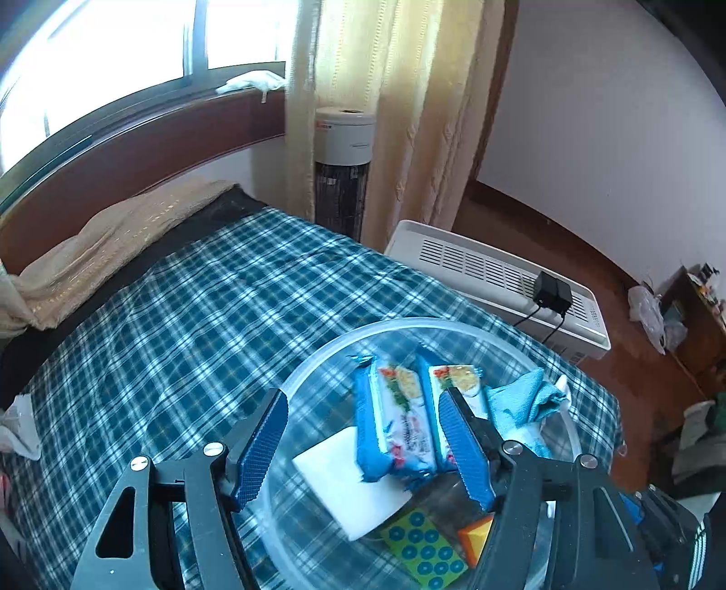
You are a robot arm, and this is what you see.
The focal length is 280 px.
From the viewpoint of this shot, is the white heater at pixel x=498, y=277 under 8 inches away? Answer yes or no. Answer: no
Estimate how far from the lens the white sponge block at pixel x=345, y=481 is. Answer in inches. Answer: about 5 inches
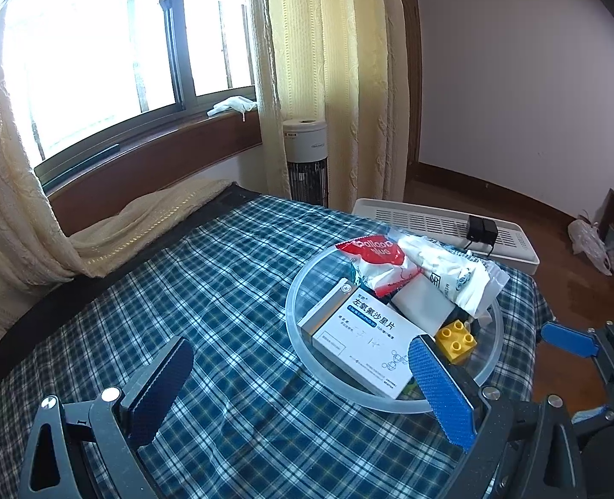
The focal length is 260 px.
From the viewpoint of this shot, is the surface at x=141, y=208 under 10 inches away? Answer yes or no. Answer: no
Estimate how far from the lens the white medicine box at pixel x=364, y=345 is. Answer in inches. Answer: about 8 inches
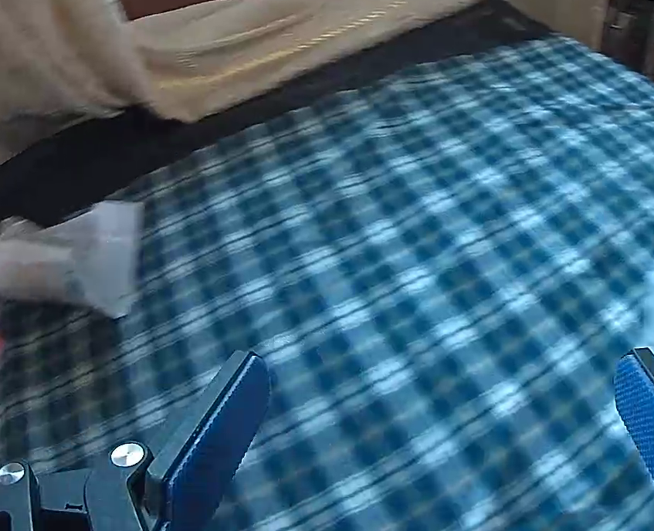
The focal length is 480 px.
From the viewpoint of this shot, is the surface at x=345, y=526 under 4 inches away? Answer yes or no. Answer: no
Estimate how far from the lens the surface at x=606, y=11 is. Answer in inches. Answer: about 18 inches
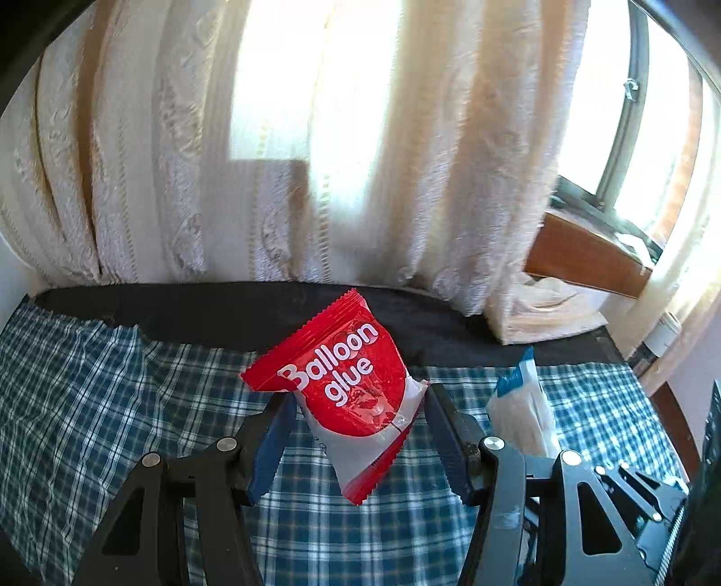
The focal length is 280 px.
From the viewpoint of this shot, is the black strip at pixel x=225, y=311 under 27 inches away? Answer yes or no. Answer: yes
Estimate how far from the lens the red balloon glue packet at pixel x=348, y=382 is. Answer in inches. Answer: about 4 inches
